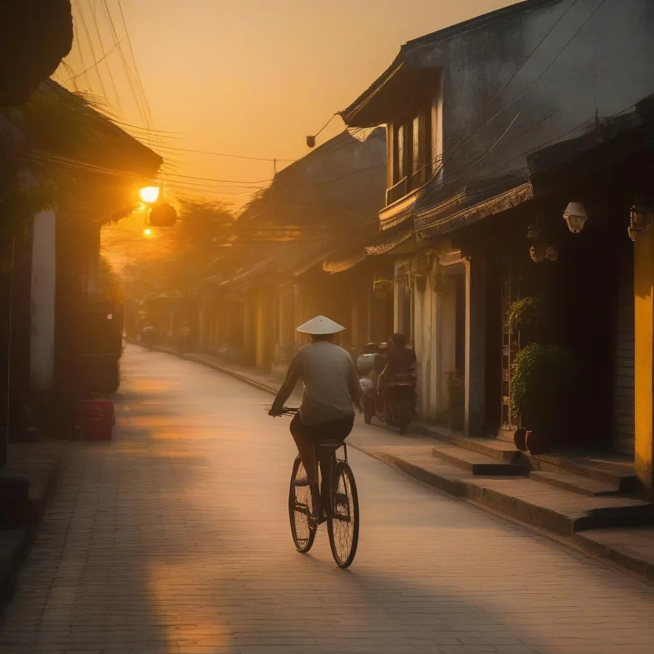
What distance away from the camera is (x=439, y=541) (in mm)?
9922

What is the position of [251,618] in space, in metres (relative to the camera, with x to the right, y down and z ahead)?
(-0.44, 1.68, 6.94)

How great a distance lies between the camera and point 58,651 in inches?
244

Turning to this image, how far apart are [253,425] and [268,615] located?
51.5 ft

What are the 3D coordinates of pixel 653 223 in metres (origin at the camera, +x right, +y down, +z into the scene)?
(3.03, -0.96, 11.12)

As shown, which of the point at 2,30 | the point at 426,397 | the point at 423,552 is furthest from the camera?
the point at 426,397

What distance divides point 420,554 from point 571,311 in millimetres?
6508

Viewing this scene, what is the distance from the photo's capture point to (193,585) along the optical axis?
26.1ft

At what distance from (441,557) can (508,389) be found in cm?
790

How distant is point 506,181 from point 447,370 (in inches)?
146

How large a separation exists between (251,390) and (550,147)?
23.9 m

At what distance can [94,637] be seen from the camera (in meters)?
6.50

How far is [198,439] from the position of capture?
64.2ft

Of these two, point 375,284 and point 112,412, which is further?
point 375,284

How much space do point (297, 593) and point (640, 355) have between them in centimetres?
498

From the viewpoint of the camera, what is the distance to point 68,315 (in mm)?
24438

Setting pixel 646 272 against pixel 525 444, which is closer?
pixel 646 272

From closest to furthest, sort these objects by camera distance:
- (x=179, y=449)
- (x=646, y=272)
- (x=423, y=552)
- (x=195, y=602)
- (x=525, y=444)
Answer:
(x=195, y=602), (x=423, y=552), (x=646, y=272), (x=525, y=444), (x=179, y=449)

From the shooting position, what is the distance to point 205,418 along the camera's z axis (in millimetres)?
24062

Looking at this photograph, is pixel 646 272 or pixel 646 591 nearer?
pixel 646 591

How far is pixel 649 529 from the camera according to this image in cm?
1021

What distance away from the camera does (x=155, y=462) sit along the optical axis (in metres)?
15.9

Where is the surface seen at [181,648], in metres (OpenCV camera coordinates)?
(-0.76, 1.67, 6.24)
